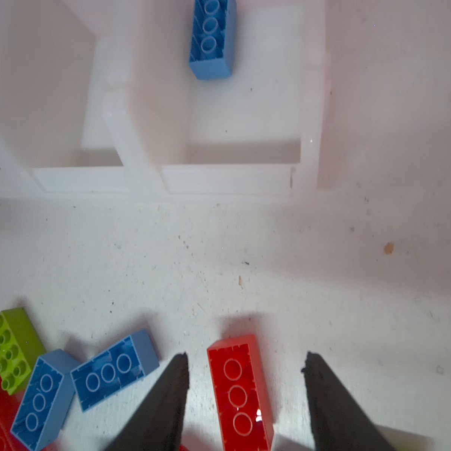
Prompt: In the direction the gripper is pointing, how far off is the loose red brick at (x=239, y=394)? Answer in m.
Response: approx. 0.044 meters

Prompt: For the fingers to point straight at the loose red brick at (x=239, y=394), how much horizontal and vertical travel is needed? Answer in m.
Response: left by 0.001 meters, down by 0.088 meters

